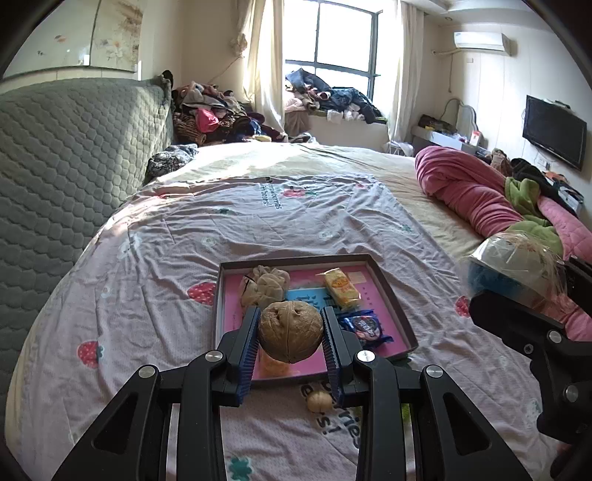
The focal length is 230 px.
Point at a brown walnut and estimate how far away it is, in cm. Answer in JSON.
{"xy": [290, 330], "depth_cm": 9.7}
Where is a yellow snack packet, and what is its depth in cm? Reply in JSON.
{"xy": [342, 289], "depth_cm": 38.9}
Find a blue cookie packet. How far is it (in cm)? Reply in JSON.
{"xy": [366, 328], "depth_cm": 32.5}
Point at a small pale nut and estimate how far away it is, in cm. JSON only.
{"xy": [318, 402], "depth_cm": 24.2}
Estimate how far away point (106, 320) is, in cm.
30.5
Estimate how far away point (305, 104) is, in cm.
221.9
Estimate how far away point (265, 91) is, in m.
1.92
